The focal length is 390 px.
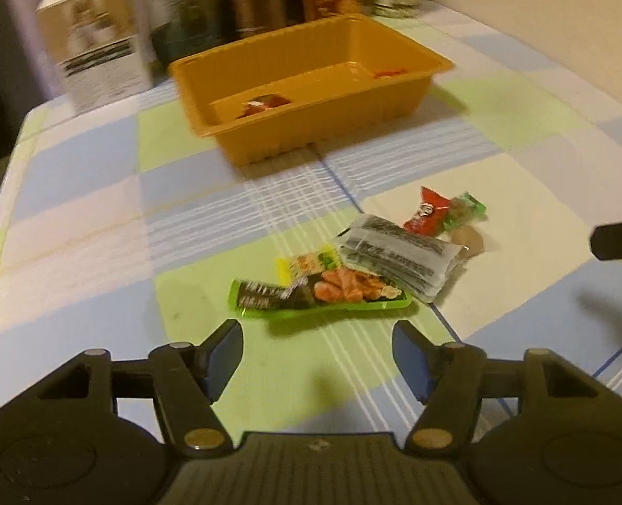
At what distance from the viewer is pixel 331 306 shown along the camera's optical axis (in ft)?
0.778

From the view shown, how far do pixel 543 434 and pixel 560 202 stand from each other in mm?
321

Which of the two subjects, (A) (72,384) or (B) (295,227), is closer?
(A) (72,384)

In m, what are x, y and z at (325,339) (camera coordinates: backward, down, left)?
(-0.250, 0.056, -0.009)

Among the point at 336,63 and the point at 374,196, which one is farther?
the point at 336,63

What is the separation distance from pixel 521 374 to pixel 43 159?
554mm

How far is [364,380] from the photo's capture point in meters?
0.229

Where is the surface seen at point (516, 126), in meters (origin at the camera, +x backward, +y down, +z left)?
(-0.381, -0.141, -0.232)

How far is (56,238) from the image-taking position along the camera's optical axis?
1.071 ft

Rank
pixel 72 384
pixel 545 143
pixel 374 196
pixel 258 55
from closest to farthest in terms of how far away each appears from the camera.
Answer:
1. pixel 72 384
2. pixel 374 196
3. pixel 545 143
4. pixel 258 55

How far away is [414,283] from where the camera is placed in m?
0.252

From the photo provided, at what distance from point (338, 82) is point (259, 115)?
0.200 metres

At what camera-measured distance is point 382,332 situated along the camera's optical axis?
0.816 ft

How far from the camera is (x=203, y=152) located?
1.285ft

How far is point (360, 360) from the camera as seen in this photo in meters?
0.238

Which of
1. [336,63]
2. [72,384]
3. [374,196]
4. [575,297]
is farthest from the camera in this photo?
[336,63]

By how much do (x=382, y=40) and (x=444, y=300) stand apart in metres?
0.345

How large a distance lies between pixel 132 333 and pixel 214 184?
162mm

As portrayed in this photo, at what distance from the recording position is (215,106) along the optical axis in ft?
1.496

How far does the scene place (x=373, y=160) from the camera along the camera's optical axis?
14.18 inches

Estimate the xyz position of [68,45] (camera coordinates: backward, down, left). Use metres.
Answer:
(-0.405, -0.280, 0.338)

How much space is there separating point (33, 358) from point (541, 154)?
0.509 metres

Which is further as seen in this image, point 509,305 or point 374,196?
point 374,196
